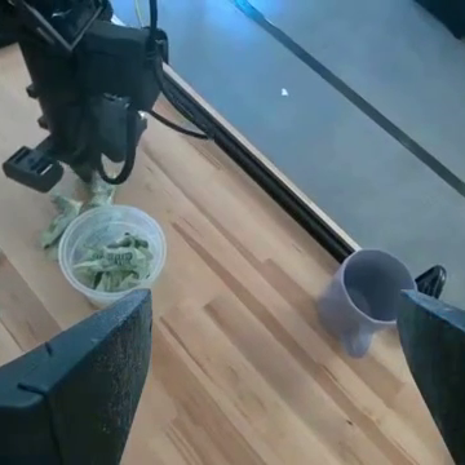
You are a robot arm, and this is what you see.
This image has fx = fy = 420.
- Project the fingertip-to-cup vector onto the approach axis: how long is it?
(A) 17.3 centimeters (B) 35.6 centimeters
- (B)
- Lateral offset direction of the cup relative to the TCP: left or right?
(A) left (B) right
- (B)
